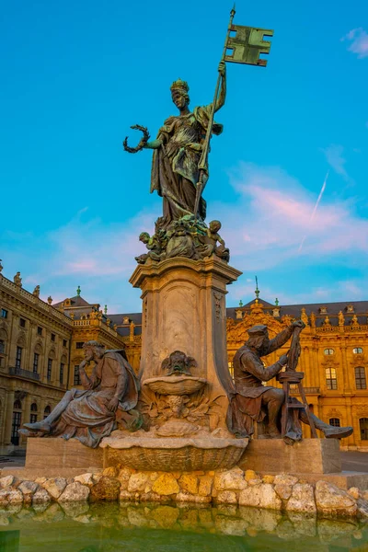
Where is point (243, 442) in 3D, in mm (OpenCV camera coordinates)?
(766, 2143, 6414)

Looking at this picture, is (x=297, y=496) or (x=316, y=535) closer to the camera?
(x=316, y=535)

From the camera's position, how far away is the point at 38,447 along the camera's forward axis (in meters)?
6.68

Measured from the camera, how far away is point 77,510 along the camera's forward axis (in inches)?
217

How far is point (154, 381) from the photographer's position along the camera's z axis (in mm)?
7258

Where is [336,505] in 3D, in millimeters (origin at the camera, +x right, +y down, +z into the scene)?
(1612, 2430, 5262)

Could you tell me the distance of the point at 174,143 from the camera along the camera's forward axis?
31.7ft

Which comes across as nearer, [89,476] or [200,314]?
[89,476]

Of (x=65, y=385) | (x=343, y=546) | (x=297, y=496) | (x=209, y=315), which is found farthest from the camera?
(x=65, y=385)

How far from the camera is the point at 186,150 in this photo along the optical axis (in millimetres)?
9539

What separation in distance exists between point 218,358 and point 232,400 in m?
0.93

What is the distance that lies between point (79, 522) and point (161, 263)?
4325 mm

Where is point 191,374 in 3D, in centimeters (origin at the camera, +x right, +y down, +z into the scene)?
(12, 150, 752)

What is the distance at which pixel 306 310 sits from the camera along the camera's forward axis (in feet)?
213

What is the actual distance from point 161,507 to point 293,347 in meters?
2.81

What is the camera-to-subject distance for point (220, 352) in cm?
801

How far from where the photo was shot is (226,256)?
8.56 m

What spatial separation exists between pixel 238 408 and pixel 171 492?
4.98 feet

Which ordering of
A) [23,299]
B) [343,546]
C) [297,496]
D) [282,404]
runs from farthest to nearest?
[23,299] → [282,404] → [297,496] → [343,546]

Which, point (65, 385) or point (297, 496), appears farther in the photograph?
point (65, 385)

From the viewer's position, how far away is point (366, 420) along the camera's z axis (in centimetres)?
5428

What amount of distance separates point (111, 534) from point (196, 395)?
312 cm

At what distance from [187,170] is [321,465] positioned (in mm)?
5721
